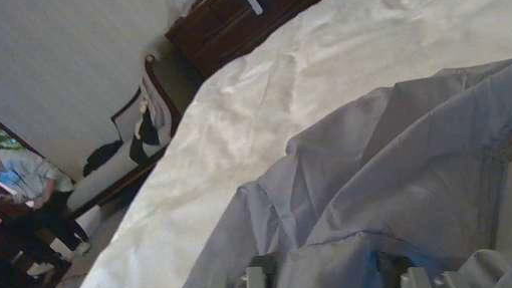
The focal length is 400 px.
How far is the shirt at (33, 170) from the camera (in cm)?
350.2
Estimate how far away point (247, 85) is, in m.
1.12
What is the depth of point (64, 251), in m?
3.59
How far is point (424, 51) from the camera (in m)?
0.56
